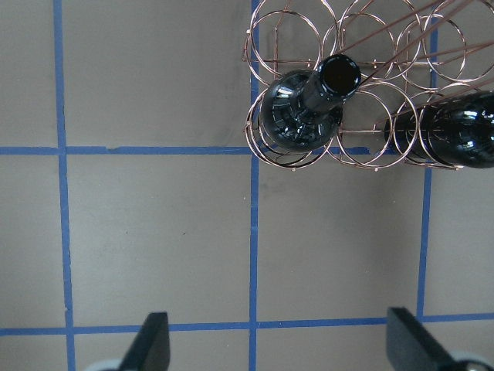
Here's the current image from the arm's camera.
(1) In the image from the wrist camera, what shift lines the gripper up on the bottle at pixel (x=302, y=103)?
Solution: Slide 28 mm to the right and 109 mm up.
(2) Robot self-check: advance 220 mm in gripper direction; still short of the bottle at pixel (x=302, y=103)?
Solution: nope
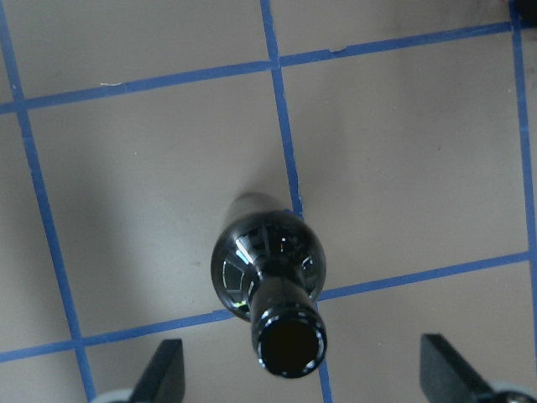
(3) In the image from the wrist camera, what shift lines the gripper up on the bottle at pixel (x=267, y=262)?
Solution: Slide 14 mm to the left and 21 mm up.
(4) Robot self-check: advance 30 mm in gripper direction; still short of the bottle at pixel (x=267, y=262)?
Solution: yep
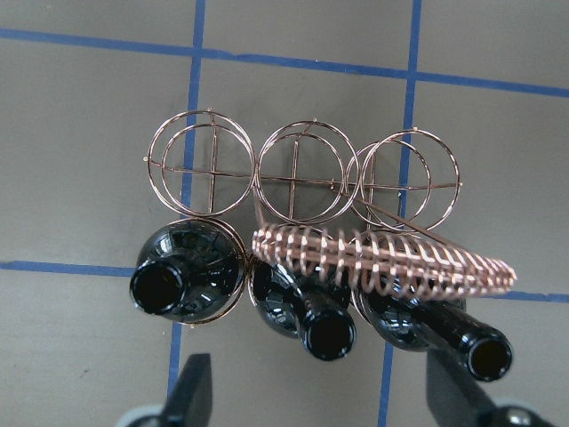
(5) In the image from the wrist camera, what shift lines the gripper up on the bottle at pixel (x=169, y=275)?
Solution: Slide 67 mm to the left and 27 mm up.
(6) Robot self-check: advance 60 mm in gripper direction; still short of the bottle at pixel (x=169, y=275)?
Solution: nope
